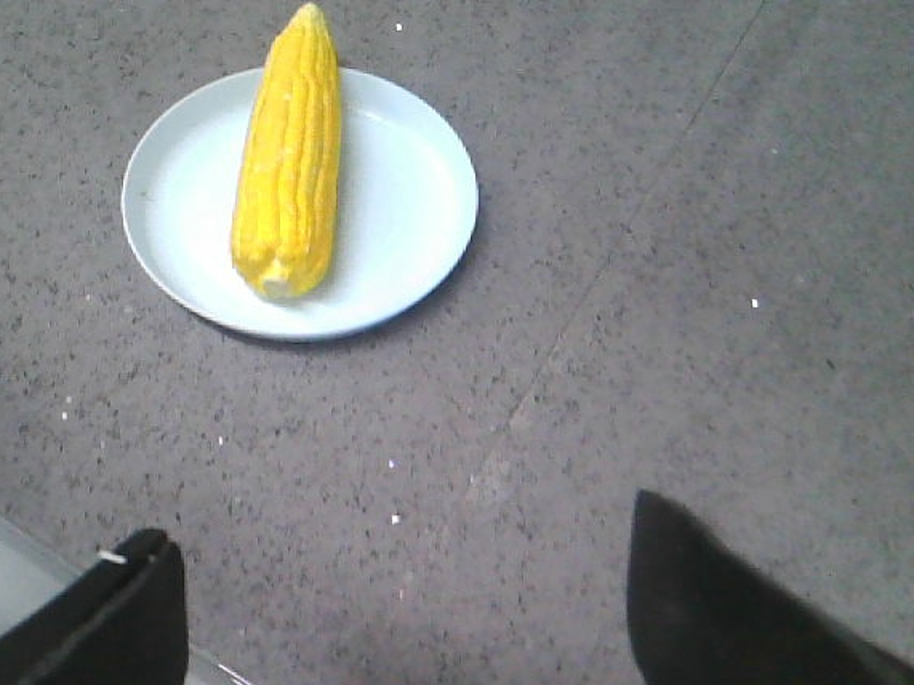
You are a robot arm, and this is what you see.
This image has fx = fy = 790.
Prompt: Would the gripper still be short of the corn after advancing 18 inches in the direction it points?
Response: No.

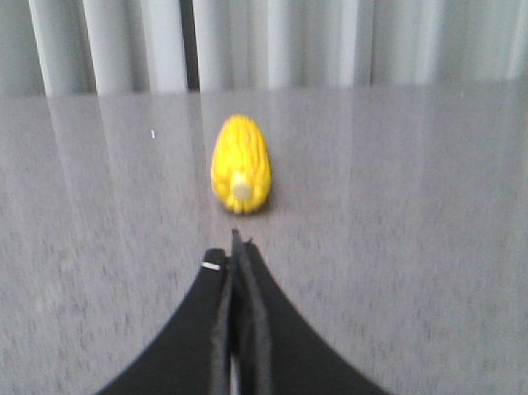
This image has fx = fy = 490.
Prompt: Would the gripper still be short of the corn after advancing 20 inches in the direction it points?
Response: No.

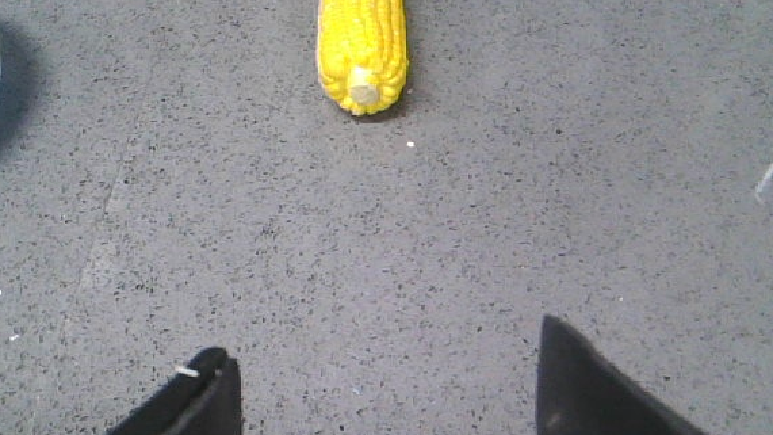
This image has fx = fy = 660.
Prompt: Would the gripper still be short of the corn after advancing 9 inches in the direction it points?
Response: Yes.

